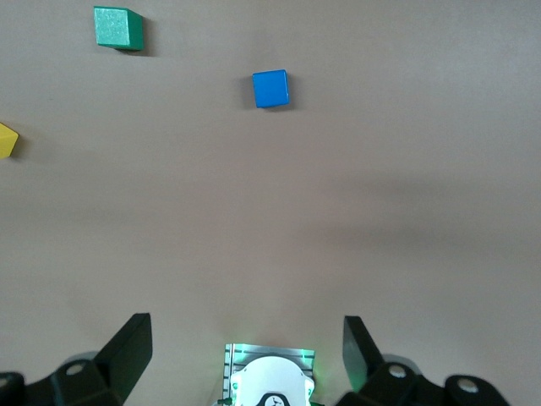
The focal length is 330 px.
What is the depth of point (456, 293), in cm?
65.6
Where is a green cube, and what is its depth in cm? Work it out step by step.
Location: (117, 26)
Opposite edges: (95, 28), (143, 28)
Span in pixels = 143 - 95 = 48 px
Real span: about 6.6 cm
Depth = focal length * real span / span in pixels = 330 * 6.6 / 48 = 45.4 cm
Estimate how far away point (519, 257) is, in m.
0.627
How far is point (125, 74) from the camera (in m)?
0.527
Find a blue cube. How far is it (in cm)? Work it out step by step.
Location: (270, 87)
Opposite edges: (268, 71), (273, 106)
Span in pixels = sqrt((273 - 268)^2 + (106 - 71)^2) = 35 px
Real span: about 5.0 cm
Depth = focal length * real span / span in pixels = 330 * 5.0 / 35 = 47.1 cm
